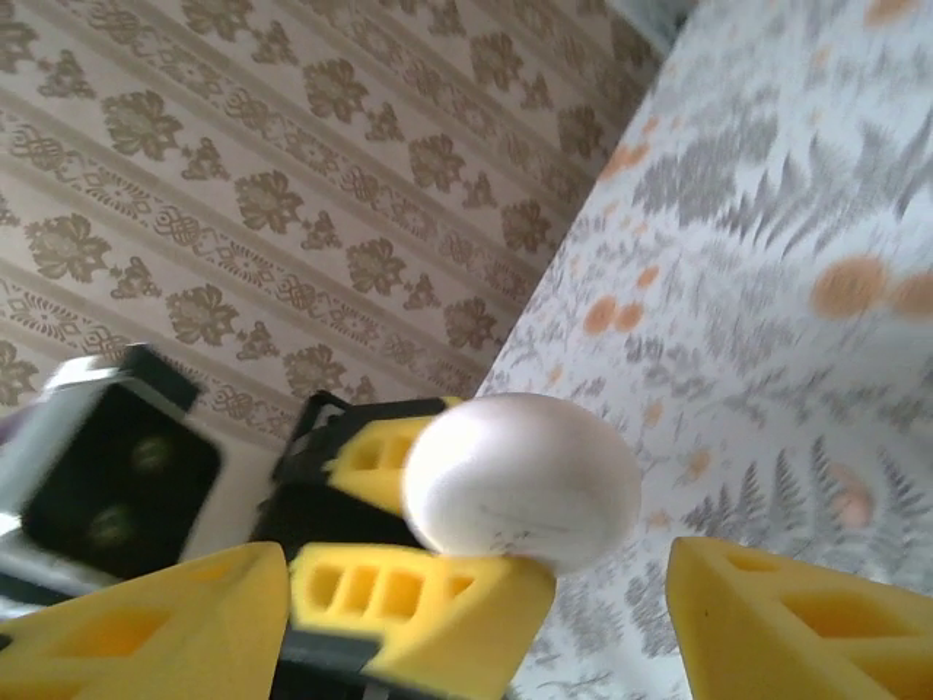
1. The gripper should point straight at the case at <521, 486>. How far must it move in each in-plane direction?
right: 0.3 inches and up: 0.3 inches
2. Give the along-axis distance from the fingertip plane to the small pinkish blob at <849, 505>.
approx. 5.4 inches
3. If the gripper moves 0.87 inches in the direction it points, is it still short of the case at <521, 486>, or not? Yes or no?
no
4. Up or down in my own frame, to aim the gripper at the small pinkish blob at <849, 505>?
down
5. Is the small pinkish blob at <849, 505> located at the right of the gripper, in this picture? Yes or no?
yes
